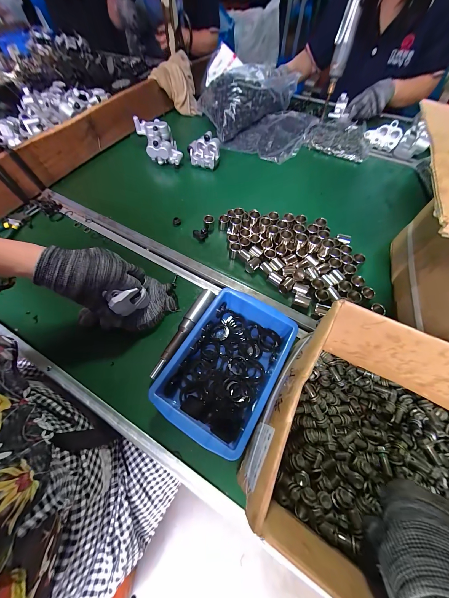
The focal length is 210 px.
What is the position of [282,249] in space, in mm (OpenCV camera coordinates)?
(126, -107, 449)

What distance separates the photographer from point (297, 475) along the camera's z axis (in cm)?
23.3

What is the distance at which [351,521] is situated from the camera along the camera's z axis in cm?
21.3

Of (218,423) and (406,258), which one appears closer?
(218,423)

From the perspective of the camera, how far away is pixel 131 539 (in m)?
0.320

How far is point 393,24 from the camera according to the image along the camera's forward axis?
663 mm

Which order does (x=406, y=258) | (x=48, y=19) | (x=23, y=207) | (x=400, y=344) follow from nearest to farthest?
(x=400, y=344)
(x=406, y=258)
(x=23, y=207)
(x=48, y=19)

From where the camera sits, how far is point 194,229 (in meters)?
0.477

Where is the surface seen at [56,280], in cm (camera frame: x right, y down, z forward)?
(-21.1, -2.3, 26.1)

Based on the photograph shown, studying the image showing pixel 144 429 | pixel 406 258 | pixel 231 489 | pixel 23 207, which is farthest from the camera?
pixel 23 207

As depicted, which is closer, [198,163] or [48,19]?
[198,163]

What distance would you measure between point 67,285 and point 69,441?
22.1 centimetres

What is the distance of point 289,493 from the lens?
8.74 inches

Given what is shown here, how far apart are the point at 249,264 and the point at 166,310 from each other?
0.611 feet

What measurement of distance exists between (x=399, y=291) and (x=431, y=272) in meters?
0.072

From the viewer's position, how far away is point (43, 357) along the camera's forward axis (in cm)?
33.9

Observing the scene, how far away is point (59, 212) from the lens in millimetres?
513

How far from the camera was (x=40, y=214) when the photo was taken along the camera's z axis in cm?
49.9

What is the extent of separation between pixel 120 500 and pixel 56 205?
63.1cm

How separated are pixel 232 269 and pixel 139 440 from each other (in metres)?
0.336

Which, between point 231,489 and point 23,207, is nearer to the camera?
point 231,489

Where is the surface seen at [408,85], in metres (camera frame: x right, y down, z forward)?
(0.595, -0.692, 0.672)

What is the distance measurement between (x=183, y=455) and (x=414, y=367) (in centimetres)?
31.7
